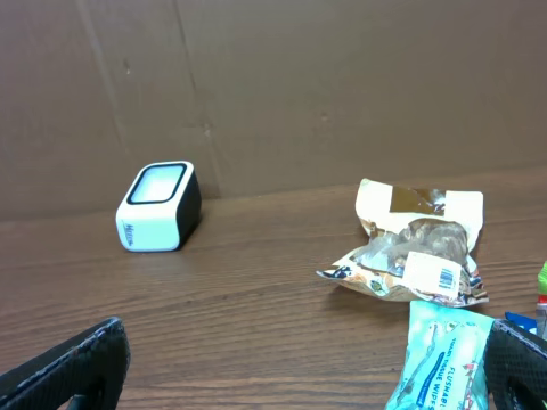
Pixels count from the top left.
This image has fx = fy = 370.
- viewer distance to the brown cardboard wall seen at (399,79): 55 centimeters
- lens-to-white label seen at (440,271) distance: 33 centimeters
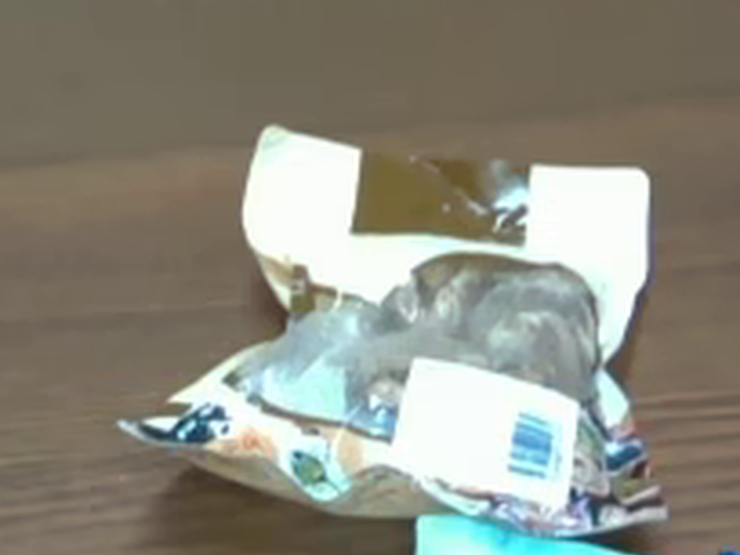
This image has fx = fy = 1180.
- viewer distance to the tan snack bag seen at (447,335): 41 centimeters
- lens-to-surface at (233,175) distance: 60 centimeters
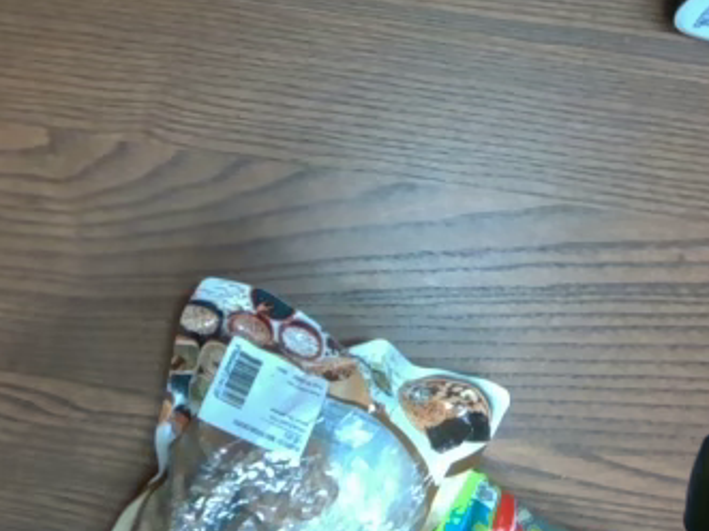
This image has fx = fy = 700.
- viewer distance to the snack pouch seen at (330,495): 31 centimeters
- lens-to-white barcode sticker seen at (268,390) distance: 31 centimeters
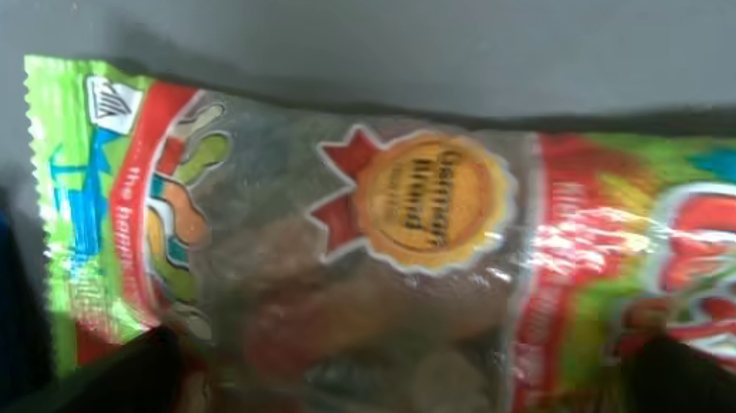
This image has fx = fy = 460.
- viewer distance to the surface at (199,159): 9 centimeters
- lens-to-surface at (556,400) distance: 8 centimeters
